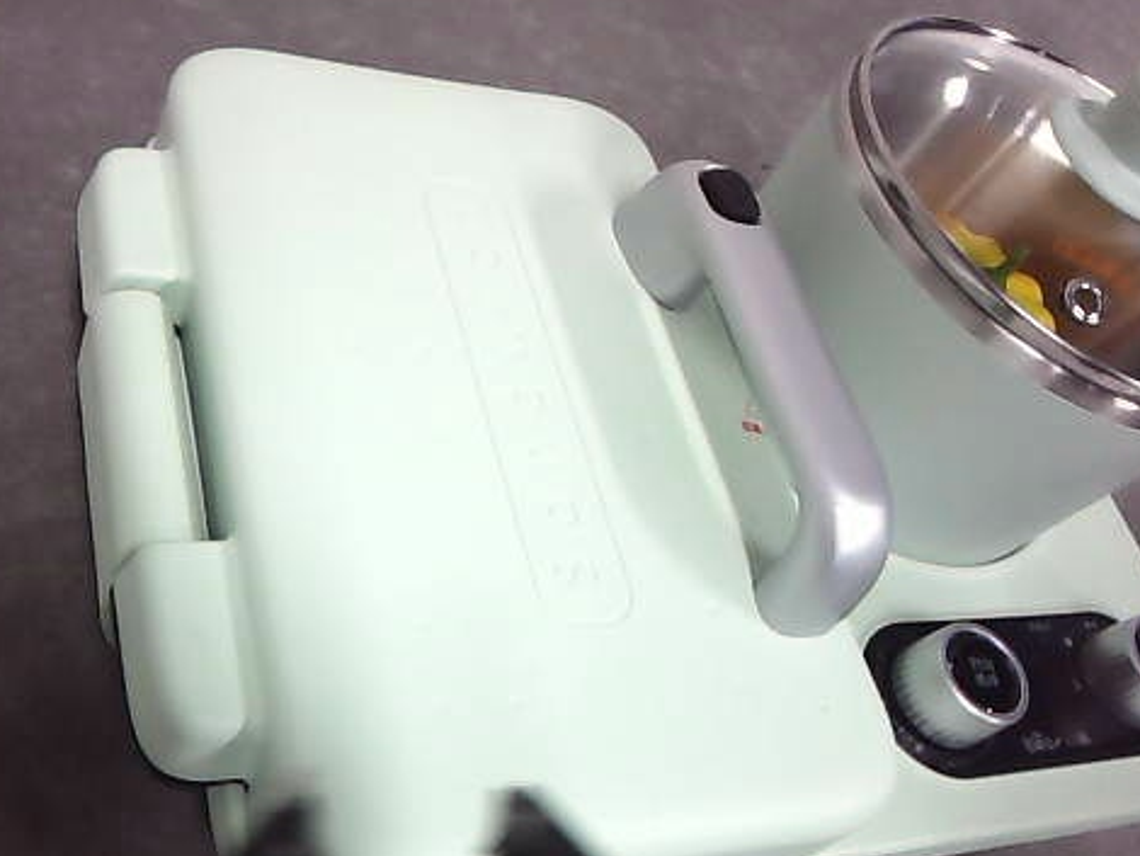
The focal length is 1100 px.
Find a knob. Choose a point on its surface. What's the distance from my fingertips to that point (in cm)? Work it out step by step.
Where the fingertips would meet: at (419, 826), depth ≈ 12.3 cm
Knob: at (961, 687), depth ≈ 32.3 cm
Forward = object depth - fingertip depth = 32.3 - 12.3 = 20.0 cm
Right of the fingertips ≈ 15.9 cm
Down from the fingertips ≈ 0.7 cm
Total distance = √(forward² + right² + down²) = √(20.0² + 15.9² + 0.7²) = 25.6 cm
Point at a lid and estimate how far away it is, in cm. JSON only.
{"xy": [1019, 173], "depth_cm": 38.4}
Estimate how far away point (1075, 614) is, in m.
0.388
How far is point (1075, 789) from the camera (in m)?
0.348
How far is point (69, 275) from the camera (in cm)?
38.0
